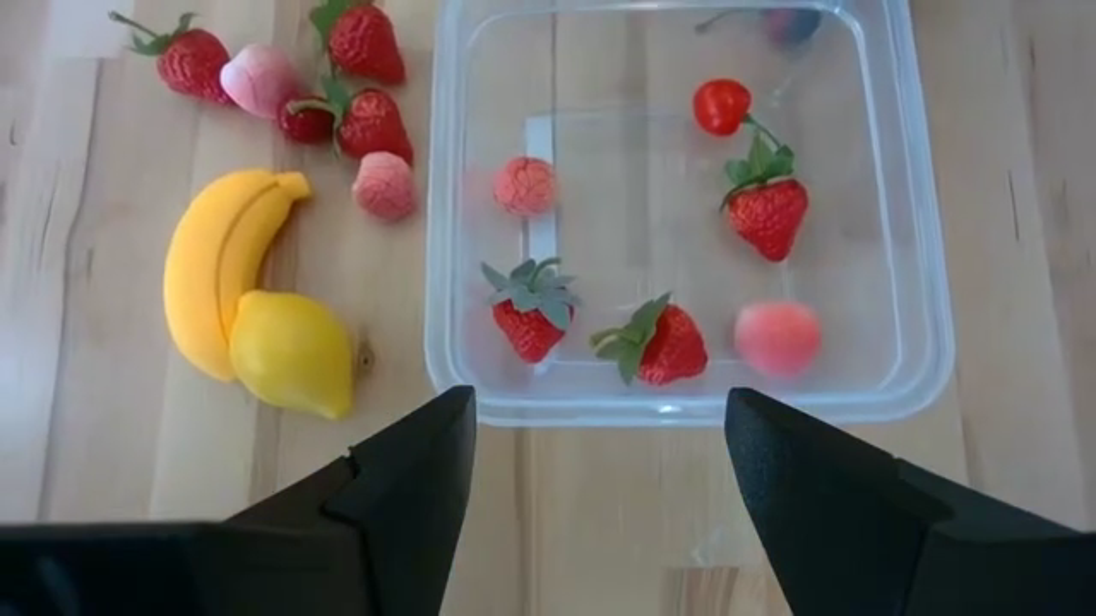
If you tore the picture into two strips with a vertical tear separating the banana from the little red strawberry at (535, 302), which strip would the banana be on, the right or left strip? left
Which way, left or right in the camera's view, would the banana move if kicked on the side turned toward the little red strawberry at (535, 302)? left
